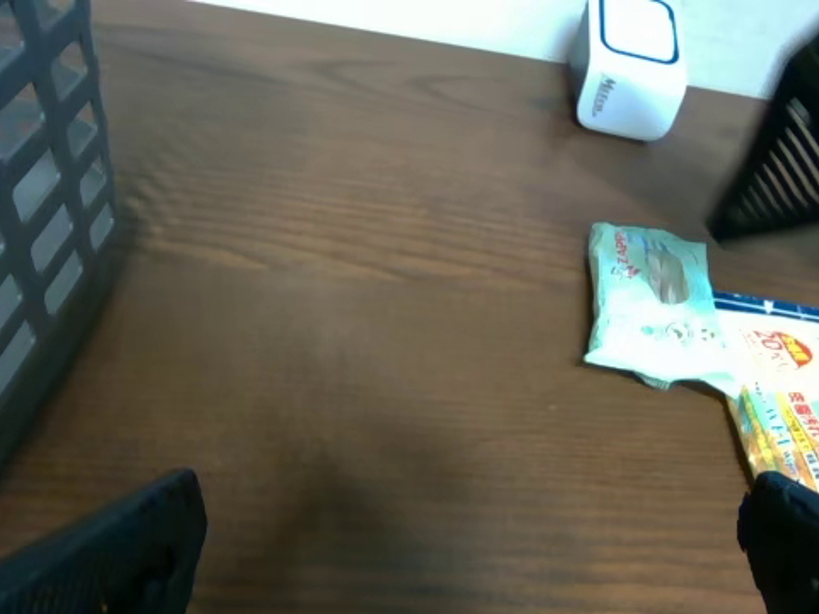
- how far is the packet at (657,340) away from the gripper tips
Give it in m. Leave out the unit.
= 0.222
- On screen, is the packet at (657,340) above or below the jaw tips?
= above
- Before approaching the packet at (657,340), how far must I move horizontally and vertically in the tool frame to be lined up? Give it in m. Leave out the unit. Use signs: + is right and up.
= (0.100, -0.071)
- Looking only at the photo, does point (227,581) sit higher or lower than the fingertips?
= lower
